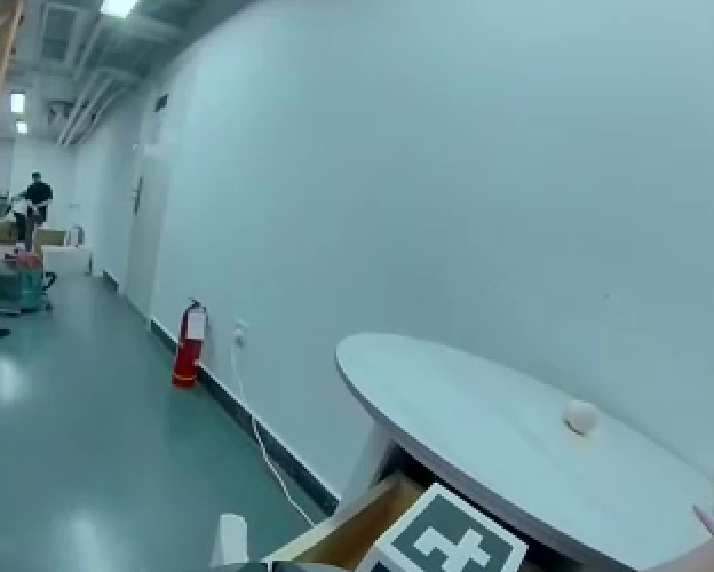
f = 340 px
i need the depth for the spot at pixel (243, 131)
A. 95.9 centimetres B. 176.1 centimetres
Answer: B
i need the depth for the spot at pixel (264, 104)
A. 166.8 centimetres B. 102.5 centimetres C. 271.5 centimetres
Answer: A
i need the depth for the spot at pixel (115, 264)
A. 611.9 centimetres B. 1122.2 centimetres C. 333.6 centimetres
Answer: C
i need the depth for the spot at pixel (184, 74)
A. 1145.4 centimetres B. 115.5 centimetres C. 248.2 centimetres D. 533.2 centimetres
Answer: C
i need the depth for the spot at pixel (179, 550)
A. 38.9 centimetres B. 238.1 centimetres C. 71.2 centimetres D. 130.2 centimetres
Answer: C
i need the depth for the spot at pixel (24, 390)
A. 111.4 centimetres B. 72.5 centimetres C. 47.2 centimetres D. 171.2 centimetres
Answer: A
